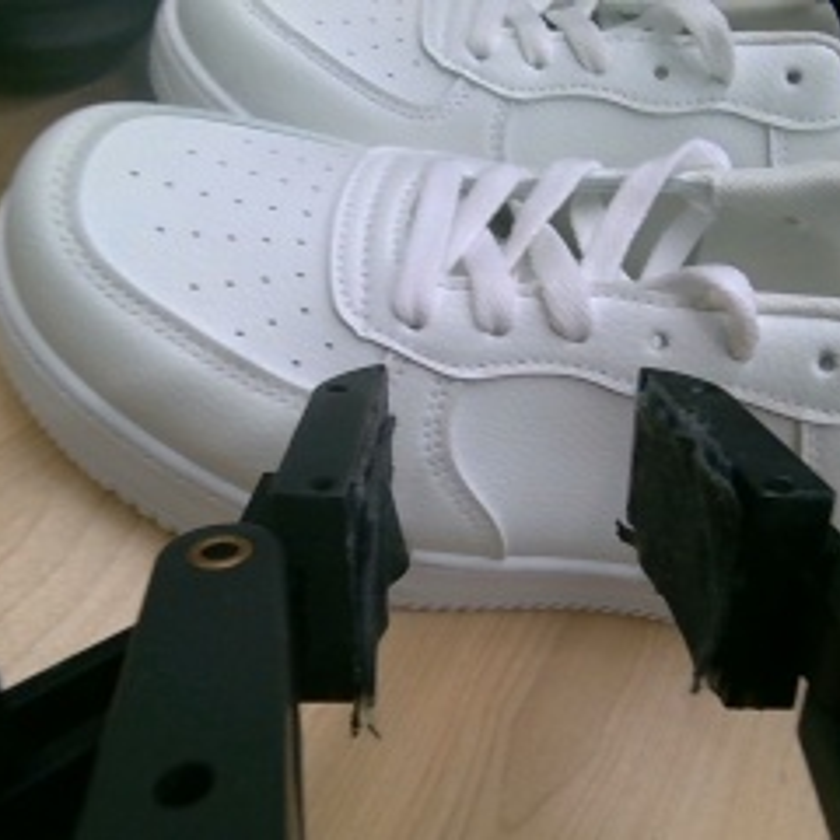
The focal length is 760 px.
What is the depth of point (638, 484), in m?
0.115
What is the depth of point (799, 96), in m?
0.184
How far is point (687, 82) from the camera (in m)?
0.190
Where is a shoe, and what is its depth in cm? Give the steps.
Position in the image: (232, 257)
Edges: (553, 603), (582, 163)
Apparent size = √((582 - 553)² + (603 - 163)²) = 441 px
Physical size ≈ 9.7 cm
Depth = focal length · physical size / apparent size = 760 · 9.7 / 441 = 16.7 cm
